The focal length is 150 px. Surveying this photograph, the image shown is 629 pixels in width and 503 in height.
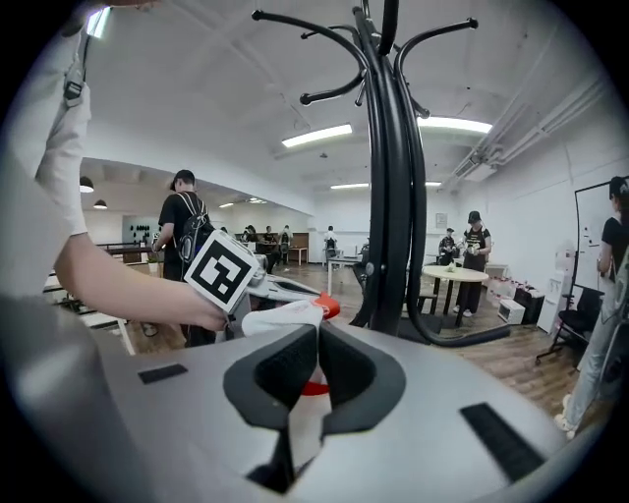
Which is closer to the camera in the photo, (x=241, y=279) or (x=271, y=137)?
(x=241, y=279)

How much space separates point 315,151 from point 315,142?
375mm

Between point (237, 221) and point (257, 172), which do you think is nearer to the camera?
point (257, 172)

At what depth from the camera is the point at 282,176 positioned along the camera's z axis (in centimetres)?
418.5

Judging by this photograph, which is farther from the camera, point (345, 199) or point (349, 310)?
point (345, 199)

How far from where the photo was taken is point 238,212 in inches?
227.73

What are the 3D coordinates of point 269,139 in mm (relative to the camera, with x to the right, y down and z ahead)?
(-1170, -2653, 2959)

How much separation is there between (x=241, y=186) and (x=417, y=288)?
364.8 cm

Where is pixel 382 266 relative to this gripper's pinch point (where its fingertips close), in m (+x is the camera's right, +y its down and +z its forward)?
(0.068, -0.038, 0.029)

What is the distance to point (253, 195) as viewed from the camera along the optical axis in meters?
3.289

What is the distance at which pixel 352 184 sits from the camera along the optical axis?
4.420m

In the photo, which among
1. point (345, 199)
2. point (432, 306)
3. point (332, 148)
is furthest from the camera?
point (345, 199)

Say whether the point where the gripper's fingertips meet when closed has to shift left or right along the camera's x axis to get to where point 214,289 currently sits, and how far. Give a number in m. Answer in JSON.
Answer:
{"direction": "left", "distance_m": 0.105}

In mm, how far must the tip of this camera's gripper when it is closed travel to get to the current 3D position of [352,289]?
3429

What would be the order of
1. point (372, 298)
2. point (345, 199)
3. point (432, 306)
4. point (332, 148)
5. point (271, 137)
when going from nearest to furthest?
point (372, 298), point (432, 306), point (271, 137), point (332, 148), point (345, 199)

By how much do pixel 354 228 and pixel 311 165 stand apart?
262.9 centimetres

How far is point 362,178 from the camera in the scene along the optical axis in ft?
15.424

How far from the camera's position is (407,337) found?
2.896ft

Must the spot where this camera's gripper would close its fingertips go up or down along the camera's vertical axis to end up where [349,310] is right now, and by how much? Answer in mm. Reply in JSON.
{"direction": "down", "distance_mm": 903}

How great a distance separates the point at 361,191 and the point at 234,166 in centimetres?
413.7

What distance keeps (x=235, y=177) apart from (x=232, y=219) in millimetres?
3683

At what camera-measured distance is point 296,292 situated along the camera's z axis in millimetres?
220

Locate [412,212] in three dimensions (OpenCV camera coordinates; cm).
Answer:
(8.8, -3.7, 12.5)

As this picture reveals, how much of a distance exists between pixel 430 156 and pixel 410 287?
474.5cm

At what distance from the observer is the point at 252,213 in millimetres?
5735

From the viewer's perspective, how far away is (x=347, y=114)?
2259mm

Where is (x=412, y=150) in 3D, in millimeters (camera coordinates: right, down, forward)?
(92, -100, 117)
